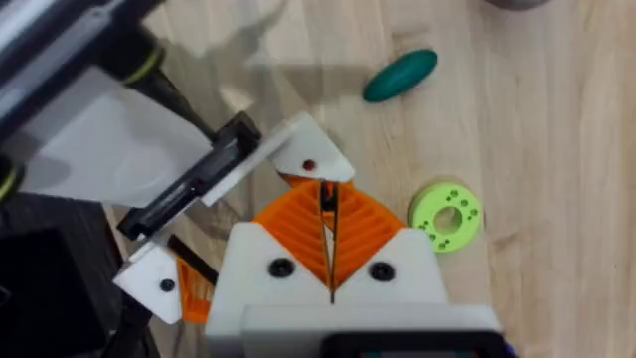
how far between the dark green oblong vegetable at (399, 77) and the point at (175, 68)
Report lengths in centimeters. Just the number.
23.7
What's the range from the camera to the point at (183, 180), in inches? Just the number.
8.5
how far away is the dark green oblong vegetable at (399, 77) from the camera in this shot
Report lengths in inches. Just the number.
15.2
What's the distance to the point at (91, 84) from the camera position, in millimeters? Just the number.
128
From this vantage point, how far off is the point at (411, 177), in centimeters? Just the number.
44.9
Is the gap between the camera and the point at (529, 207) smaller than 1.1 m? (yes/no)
yes
